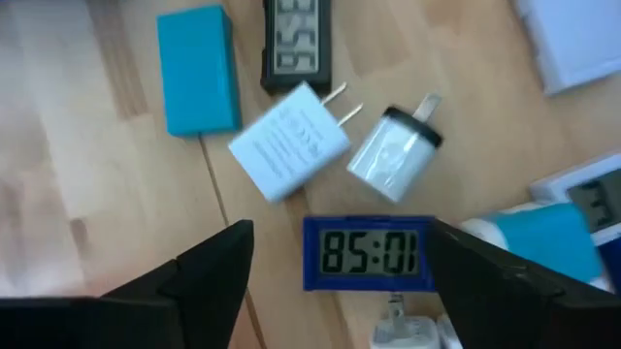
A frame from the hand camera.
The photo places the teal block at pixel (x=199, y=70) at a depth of 15.3 centimeters.
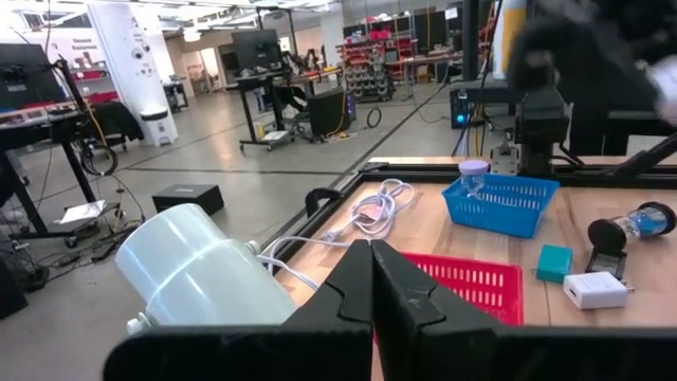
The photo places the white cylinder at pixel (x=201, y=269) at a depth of 28.7 centimeters.
